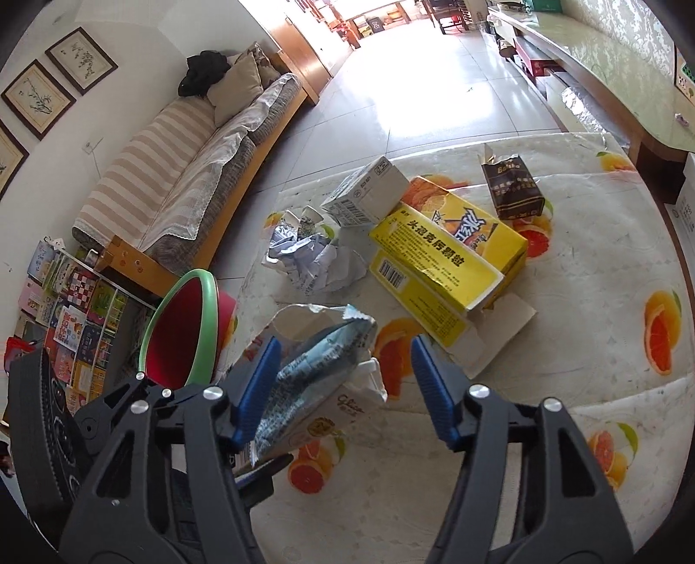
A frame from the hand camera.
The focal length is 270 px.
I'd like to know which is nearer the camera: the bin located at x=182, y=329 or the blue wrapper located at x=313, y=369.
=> The blue wrapper, it seems.
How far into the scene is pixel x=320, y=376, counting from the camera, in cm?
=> It's roughly 11.1 cm from the lens.
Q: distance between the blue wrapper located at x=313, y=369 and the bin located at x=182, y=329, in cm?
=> Best guess: 47.7 cm.
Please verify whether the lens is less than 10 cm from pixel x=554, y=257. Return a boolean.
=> False
